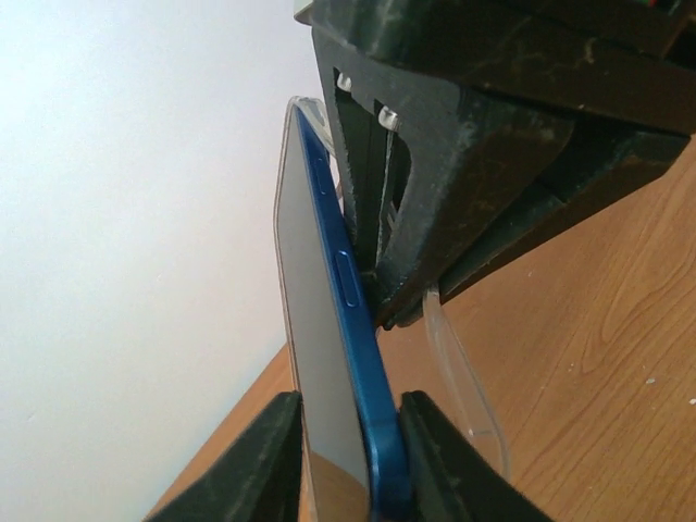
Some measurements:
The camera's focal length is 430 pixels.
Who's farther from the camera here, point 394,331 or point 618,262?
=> Point 394,331.
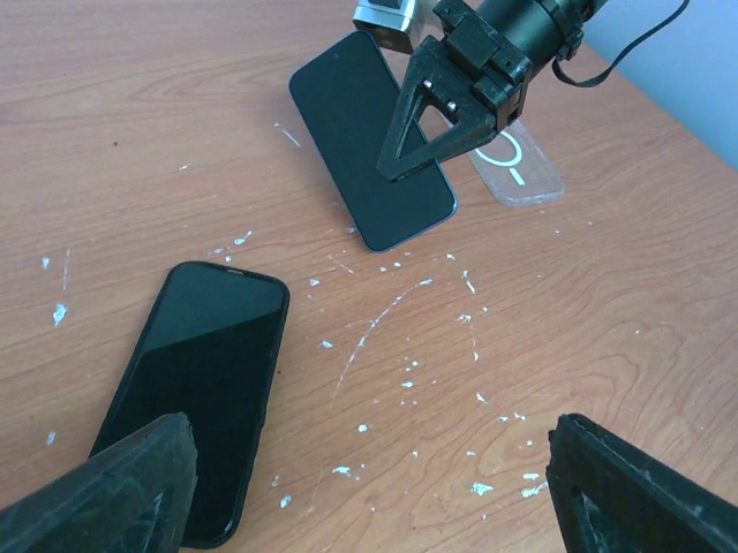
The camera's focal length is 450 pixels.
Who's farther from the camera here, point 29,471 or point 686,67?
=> Point 686,67.
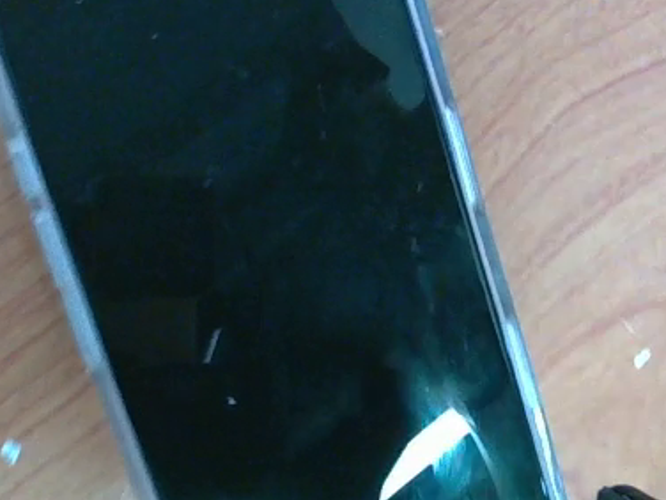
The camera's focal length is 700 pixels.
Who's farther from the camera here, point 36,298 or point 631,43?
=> Point 631,43.
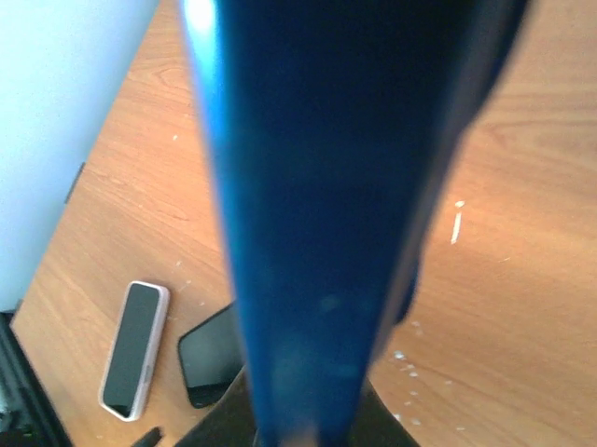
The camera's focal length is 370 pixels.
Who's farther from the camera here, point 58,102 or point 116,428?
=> Point 58,102.
